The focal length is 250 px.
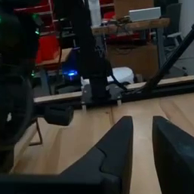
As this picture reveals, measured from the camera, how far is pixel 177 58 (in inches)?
29.53

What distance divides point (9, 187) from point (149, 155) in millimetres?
463

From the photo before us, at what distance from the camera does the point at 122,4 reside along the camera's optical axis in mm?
2394

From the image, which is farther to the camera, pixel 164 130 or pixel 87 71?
pixel 87 71

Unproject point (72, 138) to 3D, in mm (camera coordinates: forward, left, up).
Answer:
(595, 55, -98)

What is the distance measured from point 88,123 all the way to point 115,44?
2.155 m

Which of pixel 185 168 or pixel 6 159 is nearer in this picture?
pixel 185 168

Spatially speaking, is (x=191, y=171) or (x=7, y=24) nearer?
(x=191, y=171)

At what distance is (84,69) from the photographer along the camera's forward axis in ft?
2.360

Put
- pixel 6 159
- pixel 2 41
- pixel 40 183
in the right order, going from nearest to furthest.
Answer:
pixel 40 183 → pixel 2 41 → pixel 6 159

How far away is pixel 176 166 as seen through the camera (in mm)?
73

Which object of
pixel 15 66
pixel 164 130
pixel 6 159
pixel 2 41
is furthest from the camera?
pixel 6 159

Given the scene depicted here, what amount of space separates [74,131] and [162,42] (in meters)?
2.021

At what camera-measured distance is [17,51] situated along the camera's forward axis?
1.048 feet

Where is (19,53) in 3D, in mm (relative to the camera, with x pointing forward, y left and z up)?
(323, 98, 55)

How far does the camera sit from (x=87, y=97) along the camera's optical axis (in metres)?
0.779

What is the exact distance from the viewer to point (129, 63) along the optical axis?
8.349 ft

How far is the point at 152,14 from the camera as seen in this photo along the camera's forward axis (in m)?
2.177

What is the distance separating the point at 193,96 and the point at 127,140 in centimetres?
70.8

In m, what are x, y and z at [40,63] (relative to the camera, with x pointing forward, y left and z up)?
(2.219, 0.493, 0.303)

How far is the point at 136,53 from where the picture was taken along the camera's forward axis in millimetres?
2505

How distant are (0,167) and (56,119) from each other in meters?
0.115

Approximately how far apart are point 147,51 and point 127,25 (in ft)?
1.450
